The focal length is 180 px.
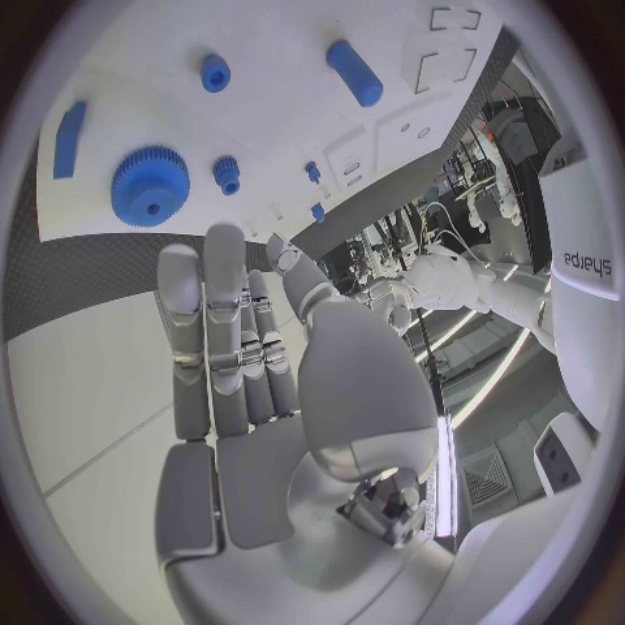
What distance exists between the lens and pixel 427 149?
0.22 metres

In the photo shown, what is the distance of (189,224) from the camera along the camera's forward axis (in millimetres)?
162

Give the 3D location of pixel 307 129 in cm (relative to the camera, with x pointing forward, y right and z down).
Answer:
(12.9, 0.1, -13.5)

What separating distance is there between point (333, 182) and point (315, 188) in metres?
0.03

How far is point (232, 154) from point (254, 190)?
0.198 ft

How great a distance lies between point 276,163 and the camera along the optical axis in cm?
15.4

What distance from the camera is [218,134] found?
92 millimetres

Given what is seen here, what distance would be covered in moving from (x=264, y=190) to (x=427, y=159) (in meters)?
0.36

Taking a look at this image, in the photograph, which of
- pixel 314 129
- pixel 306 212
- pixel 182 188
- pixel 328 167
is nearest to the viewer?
pixel 182 188

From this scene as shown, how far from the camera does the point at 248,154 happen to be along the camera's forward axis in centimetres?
12.5

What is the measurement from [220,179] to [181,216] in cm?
6.5

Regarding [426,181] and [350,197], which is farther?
[426,181]

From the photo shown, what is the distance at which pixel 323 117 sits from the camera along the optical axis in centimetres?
12.1

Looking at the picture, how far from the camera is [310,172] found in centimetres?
18.1

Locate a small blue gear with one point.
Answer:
(228,173)

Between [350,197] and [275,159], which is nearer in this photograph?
[275,159]

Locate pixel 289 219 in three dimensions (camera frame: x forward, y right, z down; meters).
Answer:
(0.294, -0.030, -0.132)

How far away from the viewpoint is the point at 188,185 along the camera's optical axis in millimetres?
103
